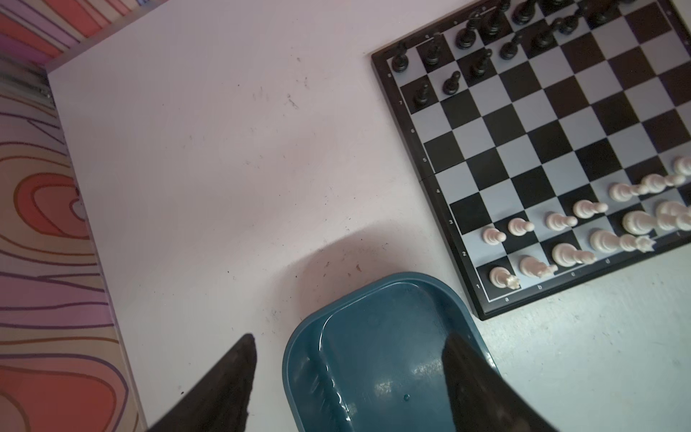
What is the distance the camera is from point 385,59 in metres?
0.265

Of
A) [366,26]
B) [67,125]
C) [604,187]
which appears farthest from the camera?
[67,125]

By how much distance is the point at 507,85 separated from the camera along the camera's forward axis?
0.247 metres

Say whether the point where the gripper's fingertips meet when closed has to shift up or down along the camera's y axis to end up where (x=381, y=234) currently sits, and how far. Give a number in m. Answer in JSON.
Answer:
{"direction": "up", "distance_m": 0.028}

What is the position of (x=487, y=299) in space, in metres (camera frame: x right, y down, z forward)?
(0.137, 0.079, 0.234)

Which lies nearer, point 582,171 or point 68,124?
point 582,171

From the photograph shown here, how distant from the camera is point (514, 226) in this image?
23.0 cm

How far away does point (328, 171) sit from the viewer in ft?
0.922

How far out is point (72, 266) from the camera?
334mm

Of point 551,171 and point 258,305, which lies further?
point 258,305

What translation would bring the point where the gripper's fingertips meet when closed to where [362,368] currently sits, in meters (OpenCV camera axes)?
(0.018, 0.105, 0.163)

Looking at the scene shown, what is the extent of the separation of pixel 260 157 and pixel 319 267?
0.144 meters

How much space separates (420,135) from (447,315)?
0.174 m

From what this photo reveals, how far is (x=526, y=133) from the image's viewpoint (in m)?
0.241

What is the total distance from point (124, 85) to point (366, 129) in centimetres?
33.9

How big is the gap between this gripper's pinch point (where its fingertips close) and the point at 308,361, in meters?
0.178

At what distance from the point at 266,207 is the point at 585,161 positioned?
13.09 inches

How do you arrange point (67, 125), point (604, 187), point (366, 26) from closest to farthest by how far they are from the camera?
1. point (604, 187)
2. point (366, 26)
3. point (67, 125)

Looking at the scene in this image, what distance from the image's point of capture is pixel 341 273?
271 mm

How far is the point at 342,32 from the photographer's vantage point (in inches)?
11.50

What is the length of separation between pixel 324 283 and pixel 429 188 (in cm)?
15.0

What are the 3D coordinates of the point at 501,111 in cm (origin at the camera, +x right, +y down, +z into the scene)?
(15.8, -9.6, 24.5)

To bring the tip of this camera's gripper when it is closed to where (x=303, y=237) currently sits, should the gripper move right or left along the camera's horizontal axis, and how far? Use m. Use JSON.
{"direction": "left", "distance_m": 0.049}

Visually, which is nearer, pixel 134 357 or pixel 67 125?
pixel 134 357

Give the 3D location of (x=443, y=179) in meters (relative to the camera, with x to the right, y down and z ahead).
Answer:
(0.100, -0.032, 0.248)

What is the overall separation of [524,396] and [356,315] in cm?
18.0

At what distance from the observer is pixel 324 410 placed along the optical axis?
23.5cm
